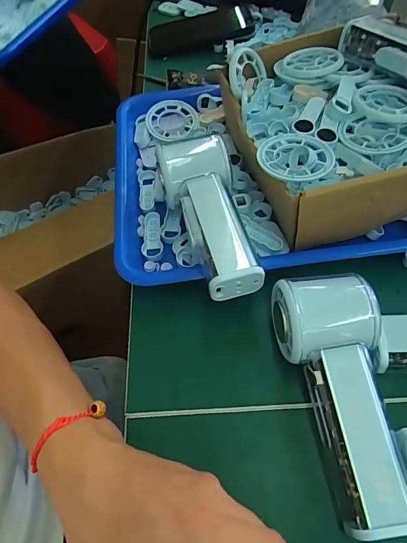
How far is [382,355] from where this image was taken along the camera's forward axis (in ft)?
0.846

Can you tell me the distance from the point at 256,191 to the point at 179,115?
14.3cm

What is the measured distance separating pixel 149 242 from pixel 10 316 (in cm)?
12.9

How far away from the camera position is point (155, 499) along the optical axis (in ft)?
0.625

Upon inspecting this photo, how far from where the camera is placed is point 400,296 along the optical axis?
12.16 inches

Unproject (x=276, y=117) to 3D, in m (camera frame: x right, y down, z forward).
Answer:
(0.063, -0.135, 0.323)

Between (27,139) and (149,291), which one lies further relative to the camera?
(27,139)

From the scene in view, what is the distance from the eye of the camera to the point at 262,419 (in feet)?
0.878

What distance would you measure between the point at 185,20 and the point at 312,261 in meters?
0.462

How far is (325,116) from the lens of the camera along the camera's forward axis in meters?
0.307

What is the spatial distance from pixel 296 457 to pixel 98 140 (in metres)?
0.746

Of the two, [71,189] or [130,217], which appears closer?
[130,217]

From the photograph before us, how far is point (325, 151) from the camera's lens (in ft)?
0.957

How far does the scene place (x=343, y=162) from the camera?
0.298 meters

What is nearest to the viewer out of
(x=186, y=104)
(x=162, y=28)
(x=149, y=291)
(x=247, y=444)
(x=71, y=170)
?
(x=247, y=444)

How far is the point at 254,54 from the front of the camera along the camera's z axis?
35.2 centimetres

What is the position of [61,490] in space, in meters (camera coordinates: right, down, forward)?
(-0.074, 0.114, 0.201)

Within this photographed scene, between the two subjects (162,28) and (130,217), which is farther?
(162,28)

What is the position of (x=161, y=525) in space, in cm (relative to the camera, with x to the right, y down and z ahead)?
(-2.0, 11.8, 18.1)

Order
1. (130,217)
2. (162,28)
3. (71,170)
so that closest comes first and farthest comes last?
(130,217), (162,28), (71,170)

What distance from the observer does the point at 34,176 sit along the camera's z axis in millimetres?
799

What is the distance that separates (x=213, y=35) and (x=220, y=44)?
17 millimetres

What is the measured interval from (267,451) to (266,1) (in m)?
0.583
